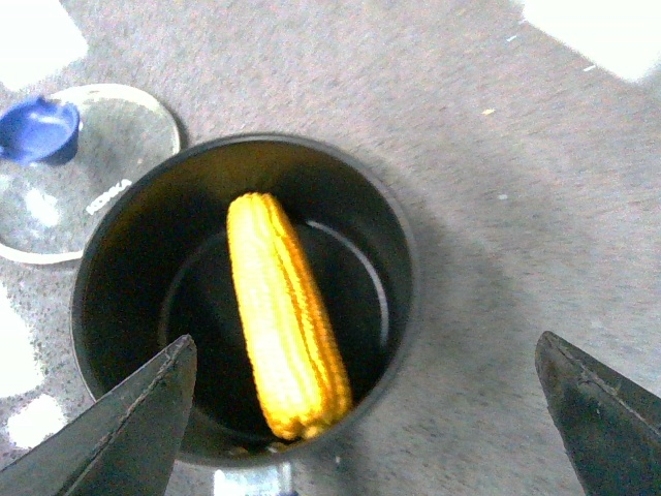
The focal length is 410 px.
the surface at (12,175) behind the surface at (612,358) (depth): 7 cm.
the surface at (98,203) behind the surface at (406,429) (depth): 7 cm.
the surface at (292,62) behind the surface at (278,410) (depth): 19 cm.
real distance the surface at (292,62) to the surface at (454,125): 16 cm.
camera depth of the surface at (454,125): 35 cm.
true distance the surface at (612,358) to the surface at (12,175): 47 cm.
